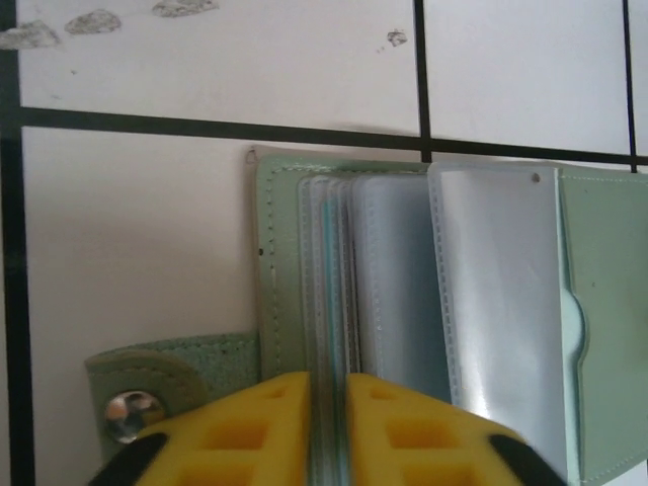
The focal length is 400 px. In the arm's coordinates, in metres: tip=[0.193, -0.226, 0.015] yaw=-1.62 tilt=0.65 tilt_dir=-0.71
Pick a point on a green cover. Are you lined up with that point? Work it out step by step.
Green cover: pixel (603, 201)
Where the gripper would land, going straight down: (320, 386)
Error right in the picture ≈ 0.109 m
Error up in the picture ≈ 0.051 m
Picture right, in the arm's axes = (cos(yaw), sin(yaw)) = (cos(-1.62), sin(-1.62)) = (-0.049, -0.999)
Picture up, in the arm's axes = (-sin(yaw), cos(yaw)) = (0.999, -0.049)
Move = error right × picture right + error up × picture up = 0.109 × (-0.049, -0.999) + 0.051 × (0.999, -0.049) = (0.046, -0.111) m
New position = tip + move = (0.193, -0.226) + (0.046, -0.111) = (0.239, -0.337) m
Distance to move = √(0.046² + (-0.111)²) = 0.120 m
Lined up (within 0.02 m)? 0.120 ≥ 0.02, so no
